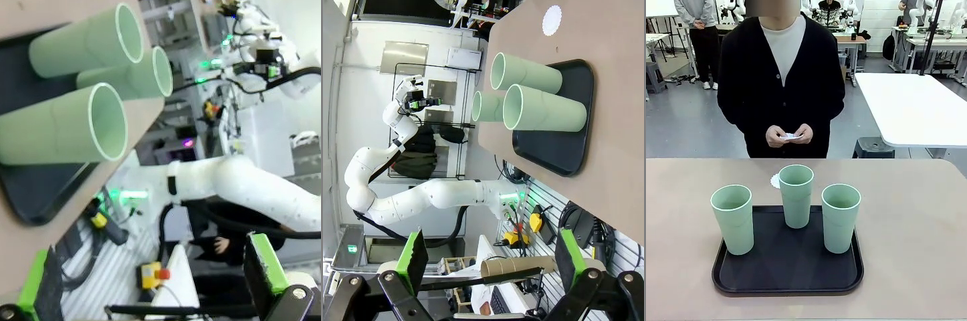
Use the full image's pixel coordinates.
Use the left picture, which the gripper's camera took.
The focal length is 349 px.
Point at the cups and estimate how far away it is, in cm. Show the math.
Pixel: (60, 132)
Edges: (54, 97), (60, 164)
Size in the image = sqrt((60 - 54)**2 + (164 - 97)**2) = 67 px
True size ~ 7.5 cm
Depth = focal length * true size / size in the image = 349 * 7.5 / 67 = 39.1 cm
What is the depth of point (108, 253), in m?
0.913
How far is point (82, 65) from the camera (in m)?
0.498
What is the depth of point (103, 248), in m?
0.899
